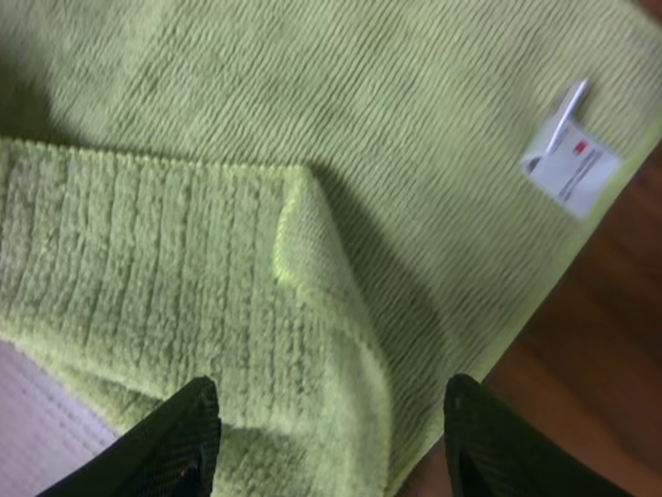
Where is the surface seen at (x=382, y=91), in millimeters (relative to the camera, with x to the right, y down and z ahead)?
(16, -47, 135)

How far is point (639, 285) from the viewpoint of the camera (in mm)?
130

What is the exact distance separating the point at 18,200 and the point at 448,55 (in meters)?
0.139

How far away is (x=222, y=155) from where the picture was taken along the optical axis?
0.143m

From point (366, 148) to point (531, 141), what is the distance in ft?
0.159

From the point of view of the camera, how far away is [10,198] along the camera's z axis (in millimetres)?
136

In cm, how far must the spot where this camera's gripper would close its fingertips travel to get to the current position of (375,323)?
4.9

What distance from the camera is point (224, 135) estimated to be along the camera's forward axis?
142 millimetres

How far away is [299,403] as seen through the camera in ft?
0.448

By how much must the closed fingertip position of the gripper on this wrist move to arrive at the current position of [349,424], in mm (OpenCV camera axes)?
(7, 19, 41)

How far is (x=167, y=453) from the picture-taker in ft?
0.219

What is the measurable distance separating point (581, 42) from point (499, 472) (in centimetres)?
12.1

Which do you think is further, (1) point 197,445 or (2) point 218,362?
(2) point 218,362

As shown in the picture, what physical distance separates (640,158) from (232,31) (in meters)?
0.127

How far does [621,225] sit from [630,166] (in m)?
0.017

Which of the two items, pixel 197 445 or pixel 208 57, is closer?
pixel 197 445

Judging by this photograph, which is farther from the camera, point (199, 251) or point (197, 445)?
point (199, 251)

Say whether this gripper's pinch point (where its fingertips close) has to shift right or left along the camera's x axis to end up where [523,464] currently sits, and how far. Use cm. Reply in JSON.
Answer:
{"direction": "right", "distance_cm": 2.7}

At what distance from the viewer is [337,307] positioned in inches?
5.24

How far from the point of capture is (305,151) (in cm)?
13.9

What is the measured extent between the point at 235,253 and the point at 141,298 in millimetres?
33

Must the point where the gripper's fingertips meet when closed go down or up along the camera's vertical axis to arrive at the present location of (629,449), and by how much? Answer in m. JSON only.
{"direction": "down", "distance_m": 0.025}

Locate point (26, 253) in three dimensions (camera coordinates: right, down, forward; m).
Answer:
(-0.096, 0.002, 0.138)

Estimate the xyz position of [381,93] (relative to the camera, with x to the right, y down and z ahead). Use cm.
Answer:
(1.5, -4.7, 13.5)

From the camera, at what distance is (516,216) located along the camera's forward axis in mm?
133
